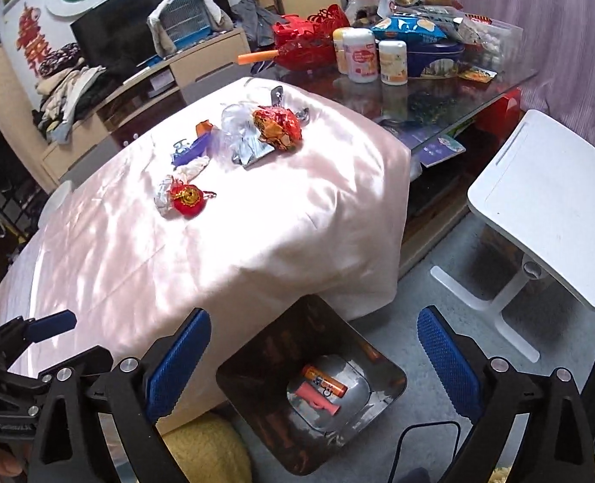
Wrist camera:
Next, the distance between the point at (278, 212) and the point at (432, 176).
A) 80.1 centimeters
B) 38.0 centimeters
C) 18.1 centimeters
B)
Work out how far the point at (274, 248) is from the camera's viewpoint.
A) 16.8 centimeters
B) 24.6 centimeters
B)
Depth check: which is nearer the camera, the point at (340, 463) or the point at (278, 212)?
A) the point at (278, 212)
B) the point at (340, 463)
A)
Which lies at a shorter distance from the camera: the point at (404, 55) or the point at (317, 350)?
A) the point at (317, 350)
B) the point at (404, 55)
B)
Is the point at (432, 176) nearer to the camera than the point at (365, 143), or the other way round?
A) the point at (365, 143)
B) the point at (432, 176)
A)
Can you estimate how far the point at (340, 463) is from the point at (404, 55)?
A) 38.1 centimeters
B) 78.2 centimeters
B)
